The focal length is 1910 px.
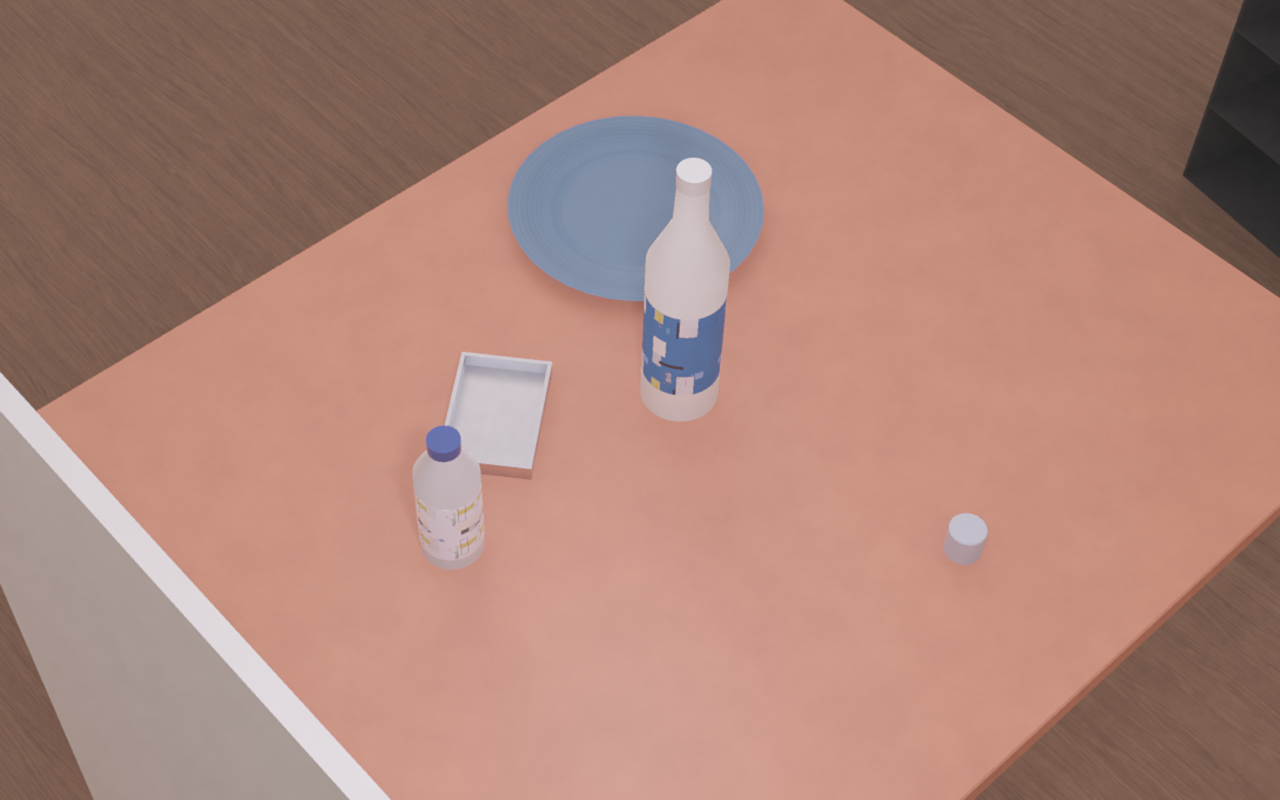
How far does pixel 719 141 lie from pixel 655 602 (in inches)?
22.93

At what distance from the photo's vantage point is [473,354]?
6.116 feet

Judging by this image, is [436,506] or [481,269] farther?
[481,269]

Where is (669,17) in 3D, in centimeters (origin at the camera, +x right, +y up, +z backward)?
(5.4, 69.9, -349.3)

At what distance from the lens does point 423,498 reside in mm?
1655

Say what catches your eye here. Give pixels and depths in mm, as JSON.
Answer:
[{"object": "cylinder", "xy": [965, 539], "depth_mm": 1724}, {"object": "bottle", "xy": [448, 501], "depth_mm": 1647}]

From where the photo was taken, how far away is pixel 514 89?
336.3 centimetres

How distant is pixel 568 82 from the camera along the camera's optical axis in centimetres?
337.8

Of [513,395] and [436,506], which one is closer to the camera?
[436,506]

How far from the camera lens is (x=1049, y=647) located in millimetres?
1695

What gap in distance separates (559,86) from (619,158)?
135.3 centimetres

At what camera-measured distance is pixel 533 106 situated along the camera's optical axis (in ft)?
10.950

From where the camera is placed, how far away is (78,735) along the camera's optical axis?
2140mm

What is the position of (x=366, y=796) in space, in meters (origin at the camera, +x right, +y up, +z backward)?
(-0.183, -0.266, -1.282)

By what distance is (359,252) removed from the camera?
1968mm

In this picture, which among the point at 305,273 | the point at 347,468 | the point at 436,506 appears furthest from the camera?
the point at 305,273

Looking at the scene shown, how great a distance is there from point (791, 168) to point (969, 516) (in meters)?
0.498

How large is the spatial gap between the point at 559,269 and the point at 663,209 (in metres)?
0.144
